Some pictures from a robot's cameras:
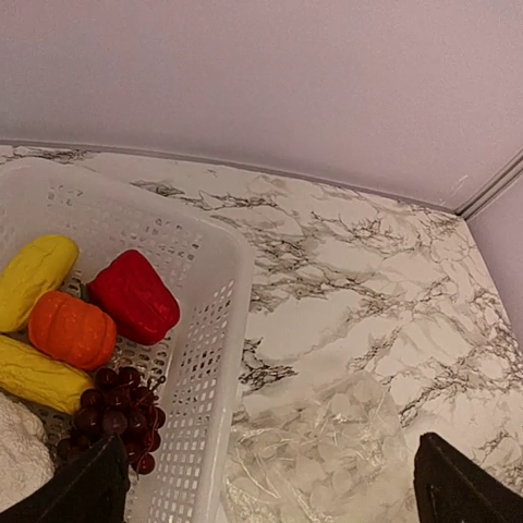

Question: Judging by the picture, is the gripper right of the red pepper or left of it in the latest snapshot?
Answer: right

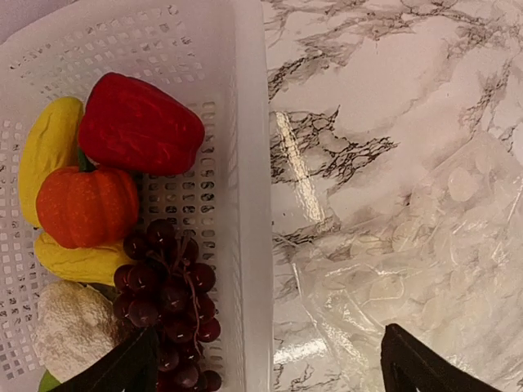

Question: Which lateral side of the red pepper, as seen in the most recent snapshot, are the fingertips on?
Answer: right

